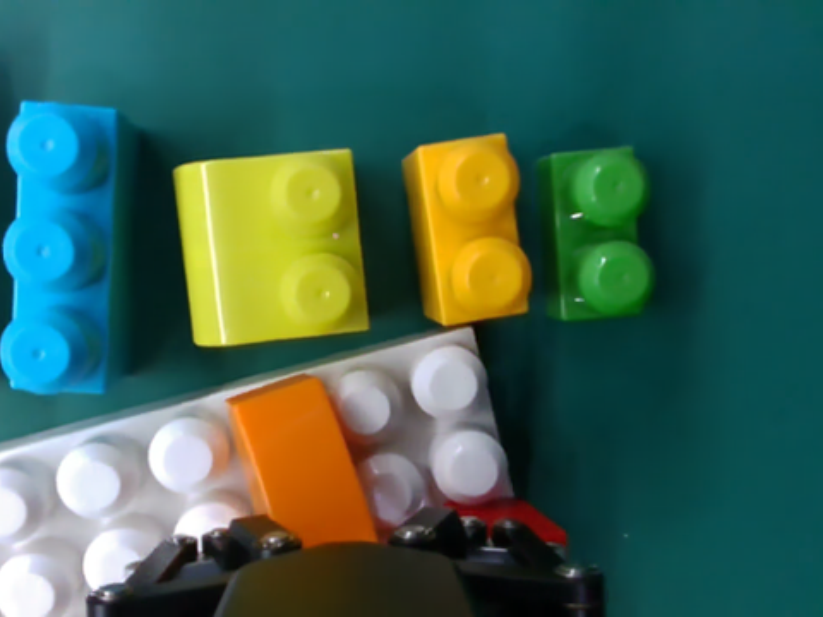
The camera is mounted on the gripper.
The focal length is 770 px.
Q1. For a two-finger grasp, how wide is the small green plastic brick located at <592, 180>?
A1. 3.3 cm

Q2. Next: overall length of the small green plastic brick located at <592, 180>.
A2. 6.0 cm

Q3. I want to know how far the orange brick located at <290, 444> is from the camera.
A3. 25.7 cm

